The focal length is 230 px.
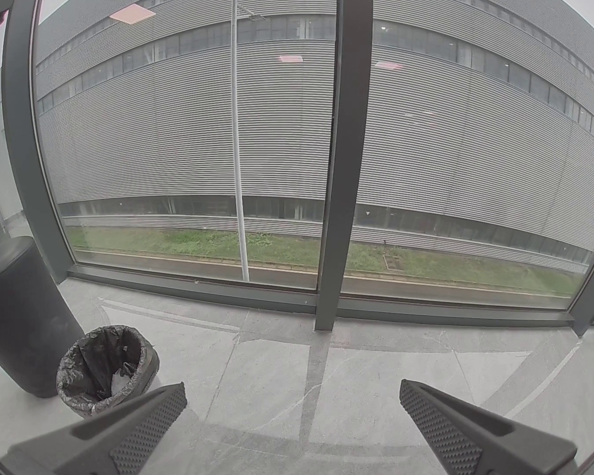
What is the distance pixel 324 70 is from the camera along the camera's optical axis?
575 mm

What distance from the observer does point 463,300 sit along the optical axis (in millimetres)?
797

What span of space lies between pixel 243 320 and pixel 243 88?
2.502 feet

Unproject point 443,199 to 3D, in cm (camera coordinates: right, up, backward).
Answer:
(45.6, 12.9, -64.7)

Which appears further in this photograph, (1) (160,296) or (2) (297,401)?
(1) (160,296)

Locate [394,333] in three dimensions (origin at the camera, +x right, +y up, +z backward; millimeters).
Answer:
(354, -335, -738)

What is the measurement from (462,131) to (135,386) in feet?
3.28

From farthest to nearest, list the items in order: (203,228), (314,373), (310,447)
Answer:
1. (203,228)
2. (314,373)
3. (310,447)

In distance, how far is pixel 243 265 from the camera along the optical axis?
0.87m

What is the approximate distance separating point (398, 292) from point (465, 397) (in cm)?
43.7

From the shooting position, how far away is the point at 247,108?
2.108ft

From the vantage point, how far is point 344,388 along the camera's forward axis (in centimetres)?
55.5

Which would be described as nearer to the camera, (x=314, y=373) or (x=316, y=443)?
(x=316, y=443)

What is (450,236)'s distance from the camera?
2.283 feet

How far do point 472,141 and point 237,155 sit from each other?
71.1cm

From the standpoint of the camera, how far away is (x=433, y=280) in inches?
30.52

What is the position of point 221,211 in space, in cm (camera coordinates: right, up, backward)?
(-26.5, 9.6, -79.2)

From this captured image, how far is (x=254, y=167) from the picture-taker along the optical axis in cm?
71.6

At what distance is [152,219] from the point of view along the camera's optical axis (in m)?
0.84

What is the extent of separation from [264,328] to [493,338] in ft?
3.03

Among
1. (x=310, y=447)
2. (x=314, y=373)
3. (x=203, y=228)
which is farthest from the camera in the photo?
(x=203, y=228)

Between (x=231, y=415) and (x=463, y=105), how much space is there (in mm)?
1053

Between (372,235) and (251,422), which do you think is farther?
(372,235)
